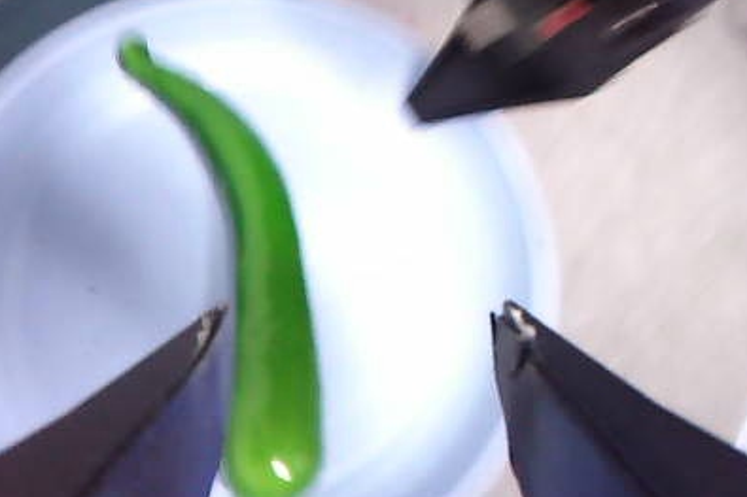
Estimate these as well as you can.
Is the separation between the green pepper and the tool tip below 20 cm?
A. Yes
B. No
A
